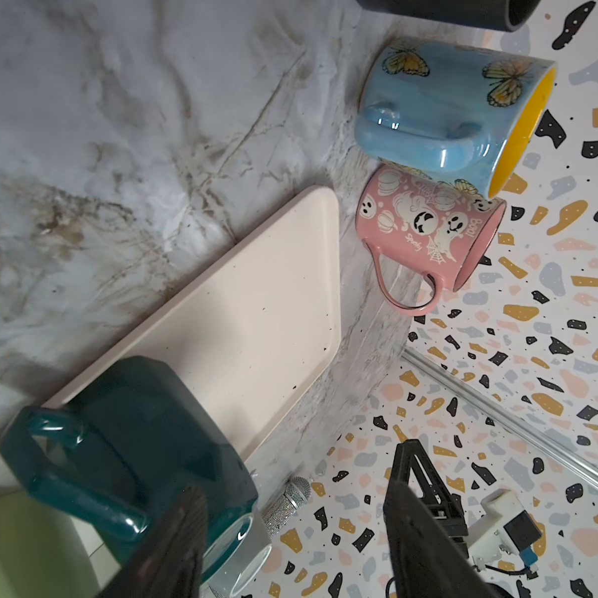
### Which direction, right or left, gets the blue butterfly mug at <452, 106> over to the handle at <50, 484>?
left

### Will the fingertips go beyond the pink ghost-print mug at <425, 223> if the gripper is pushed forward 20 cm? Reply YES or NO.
NO

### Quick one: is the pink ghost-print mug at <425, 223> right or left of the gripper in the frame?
right

